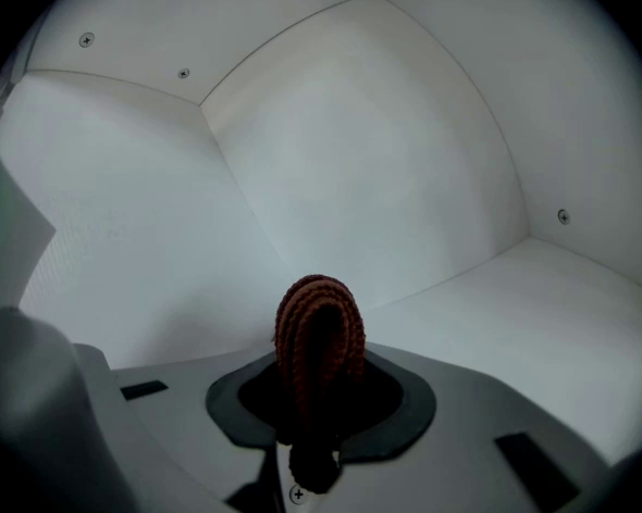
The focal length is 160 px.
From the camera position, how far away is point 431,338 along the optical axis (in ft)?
0.40

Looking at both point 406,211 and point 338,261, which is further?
point 338,261

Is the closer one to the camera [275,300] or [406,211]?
[406,211]

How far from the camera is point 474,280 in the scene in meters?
0.14

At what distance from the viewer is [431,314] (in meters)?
0.15

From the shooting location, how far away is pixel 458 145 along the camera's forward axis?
0.12 meters

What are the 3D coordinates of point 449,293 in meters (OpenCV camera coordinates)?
(0.143, 0.041, 0.152)

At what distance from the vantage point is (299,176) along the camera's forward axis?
173 mm

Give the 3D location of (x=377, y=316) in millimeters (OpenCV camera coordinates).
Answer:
(68, 73, 186)

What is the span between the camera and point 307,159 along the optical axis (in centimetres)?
16.4

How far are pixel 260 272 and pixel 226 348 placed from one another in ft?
0.28

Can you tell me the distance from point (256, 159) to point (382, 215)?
0.16 metres

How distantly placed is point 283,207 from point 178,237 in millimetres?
114

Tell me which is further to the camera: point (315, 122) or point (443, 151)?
point (315, 122)

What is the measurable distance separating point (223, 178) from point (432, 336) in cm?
28.5

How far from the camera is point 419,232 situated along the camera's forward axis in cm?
15.8

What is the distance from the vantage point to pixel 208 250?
0.13m

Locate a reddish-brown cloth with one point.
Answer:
(320,318)
